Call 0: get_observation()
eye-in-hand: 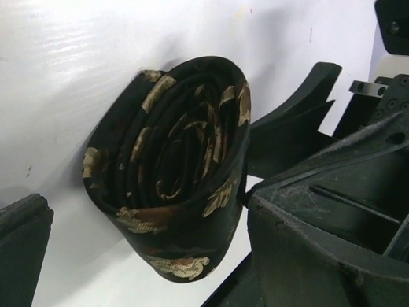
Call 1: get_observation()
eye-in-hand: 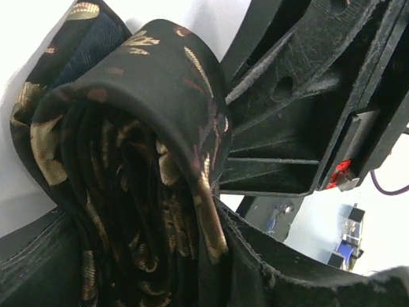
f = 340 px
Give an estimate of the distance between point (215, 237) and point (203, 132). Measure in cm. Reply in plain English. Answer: It comes to 3.1 centimeters.
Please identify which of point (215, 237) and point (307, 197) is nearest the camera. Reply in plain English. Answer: Point (215, 237).
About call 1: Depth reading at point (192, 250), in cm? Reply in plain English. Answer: Somewhere near 10.9 centimeters.
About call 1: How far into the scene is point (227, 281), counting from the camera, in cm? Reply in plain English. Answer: Somewhere near 9.8 centimeters.
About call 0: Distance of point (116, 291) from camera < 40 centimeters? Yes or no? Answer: Yes
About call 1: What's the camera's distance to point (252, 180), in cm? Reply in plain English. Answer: Point (252, 180) sits about 17.2 centimeters away.
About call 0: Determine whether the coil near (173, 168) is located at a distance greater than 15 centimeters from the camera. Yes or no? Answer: Yes
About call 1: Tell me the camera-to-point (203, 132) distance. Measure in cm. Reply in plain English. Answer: The depth is 10.5 centimeters.
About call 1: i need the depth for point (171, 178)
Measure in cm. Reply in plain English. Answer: Maybe 10.3 centimeters.
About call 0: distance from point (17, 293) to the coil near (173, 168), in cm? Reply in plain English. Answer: Roughly 10.3 centimeters in a straight line.
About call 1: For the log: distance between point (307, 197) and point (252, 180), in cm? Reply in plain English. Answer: 31.9 centimeters
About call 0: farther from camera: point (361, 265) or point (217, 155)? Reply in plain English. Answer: Point (217, 155) is the farther one.
